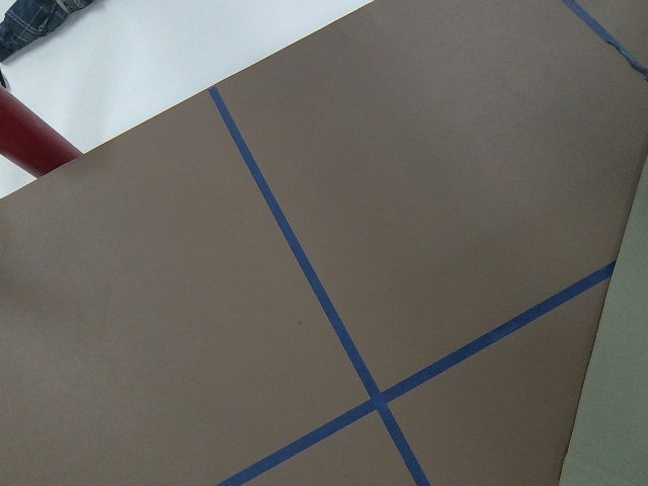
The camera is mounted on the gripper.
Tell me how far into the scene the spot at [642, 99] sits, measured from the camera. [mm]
approx. 480 millimeters

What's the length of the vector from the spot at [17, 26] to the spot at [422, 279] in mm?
approx. 801 millimeters

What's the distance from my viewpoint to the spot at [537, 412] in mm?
approx. 399 millimeters

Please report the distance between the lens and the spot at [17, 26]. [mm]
approx. 784 millimeters

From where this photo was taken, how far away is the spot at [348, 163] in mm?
approx. 507 millimeters

